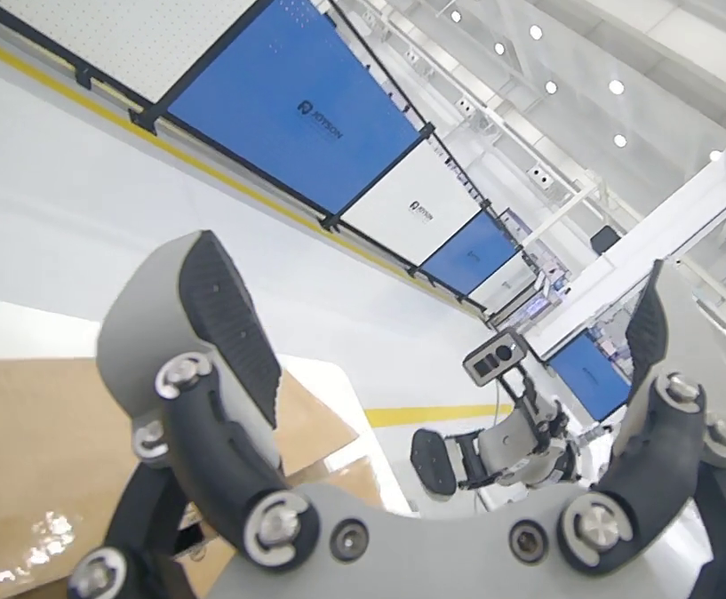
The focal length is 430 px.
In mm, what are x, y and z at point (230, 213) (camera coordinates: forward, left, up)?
(2394, 711, 466)

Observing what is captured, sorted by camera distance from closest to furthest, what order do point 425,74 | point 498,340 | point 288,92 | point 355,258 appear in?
point 498,340
point 288,92
point 355,258
point 425,74

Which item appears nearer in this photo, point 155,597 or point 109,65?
point 155,597

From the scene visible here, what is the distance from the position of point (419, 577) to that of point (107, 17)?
7.957 ft

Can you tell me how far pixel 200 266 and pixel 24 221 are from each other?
162.8 centimetres

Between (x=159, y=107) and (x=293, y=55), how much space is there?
0.73 metres

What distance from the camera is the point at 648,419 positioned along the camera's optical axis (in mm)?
73

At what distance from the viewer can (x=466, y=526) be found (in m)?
0.06

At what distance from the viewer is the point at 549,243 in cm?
614.3

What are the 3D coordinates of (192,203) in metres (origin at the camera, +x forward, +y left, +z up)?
(2.171, 0.827, 0.472)

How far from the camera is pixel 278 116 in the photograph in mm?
2507

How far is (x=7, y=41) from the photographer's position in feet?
5.84

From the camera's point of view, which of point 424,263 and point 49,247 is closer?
point 49,247

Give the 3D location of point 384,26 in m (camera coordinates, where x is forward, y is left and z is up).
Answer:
(5.912, -0.263, 4.087)

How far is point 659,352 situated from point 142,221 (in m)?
1.99

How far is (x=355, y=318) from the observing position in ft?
9.12

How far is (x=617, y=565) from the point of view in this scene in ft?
0.18

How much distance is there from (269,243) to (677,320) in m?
2.55

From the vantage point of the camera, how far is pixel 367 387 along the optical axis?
2378mm

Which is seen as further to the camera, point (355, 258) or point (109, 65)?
point (355, 258)

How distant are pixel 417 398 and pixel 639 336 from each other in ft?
9.04

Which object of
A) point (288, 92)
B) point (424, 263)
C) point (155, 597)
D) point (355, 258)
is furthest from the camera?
point (424, 263)

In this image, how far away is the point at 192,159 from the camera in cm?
242.1
